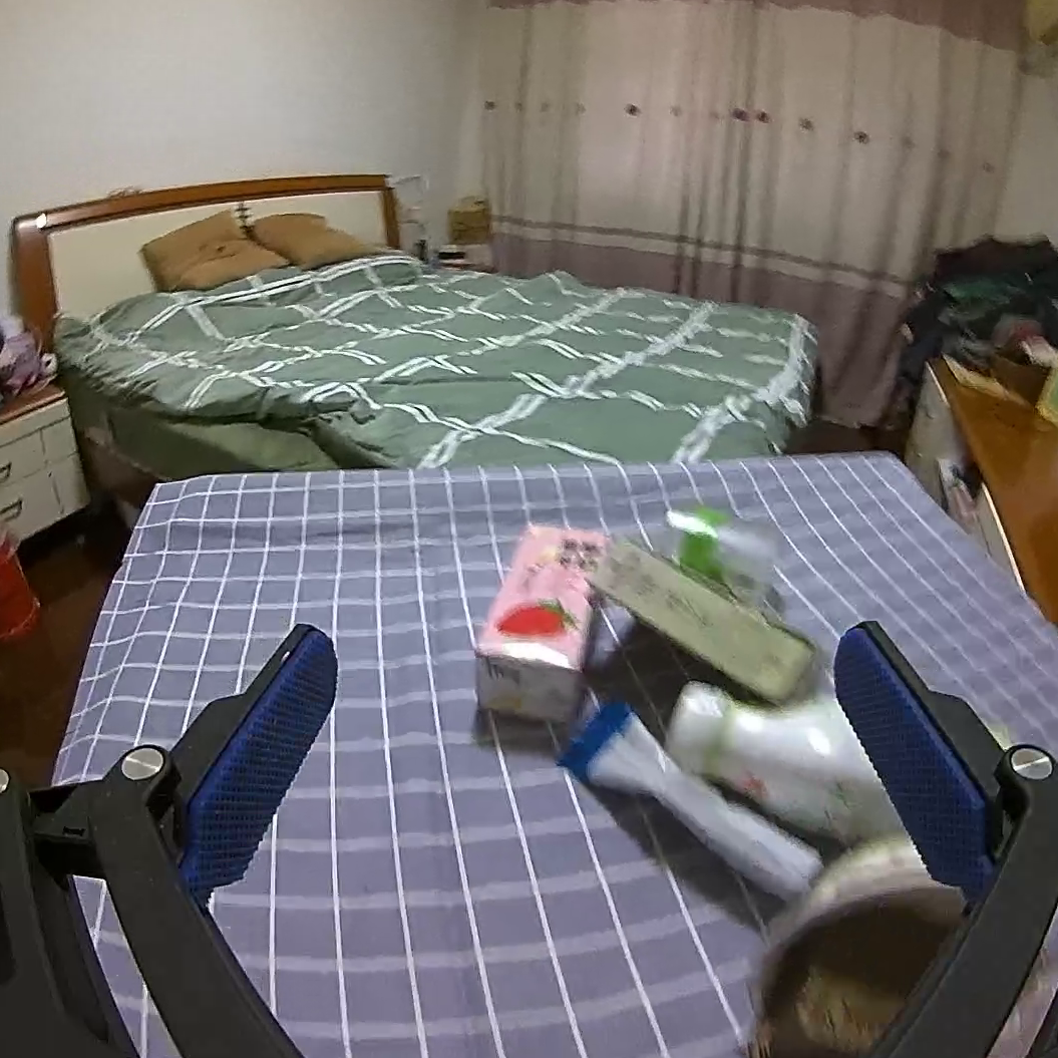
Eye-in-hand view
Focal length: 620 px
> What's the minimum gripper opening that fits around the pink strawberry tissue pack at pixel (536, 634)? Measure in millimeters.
49
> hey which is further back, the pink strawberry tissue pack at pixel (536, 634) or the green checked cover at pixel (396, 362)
green checked cover
